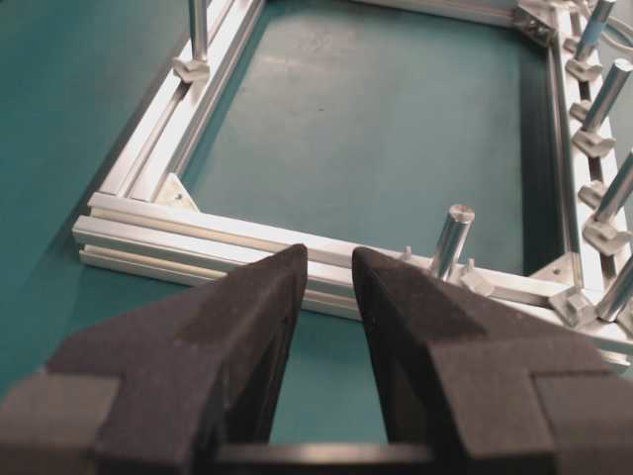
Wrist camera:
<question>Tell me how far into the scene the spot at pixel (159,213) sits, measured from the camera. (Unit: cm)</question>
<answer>Maybe 34.8 cm.</answer>
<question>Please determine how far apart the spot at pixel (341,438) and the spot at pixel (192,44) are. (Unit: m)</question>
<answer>Best guess: 0.277 m.</answer>
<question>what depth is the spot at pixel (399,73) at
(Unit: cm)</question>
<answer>It's about 49.8 cm away.</answer>
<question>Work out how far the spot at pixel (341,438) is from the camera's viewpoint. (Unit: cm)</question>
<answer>It's about 30.4 cm away.</answer>
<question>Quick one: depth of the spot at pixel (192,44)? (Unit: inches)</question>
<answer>That's 16.9 in.</answer>
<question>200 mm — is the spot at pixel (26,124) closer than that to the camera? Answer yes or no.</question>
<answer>no</answer>
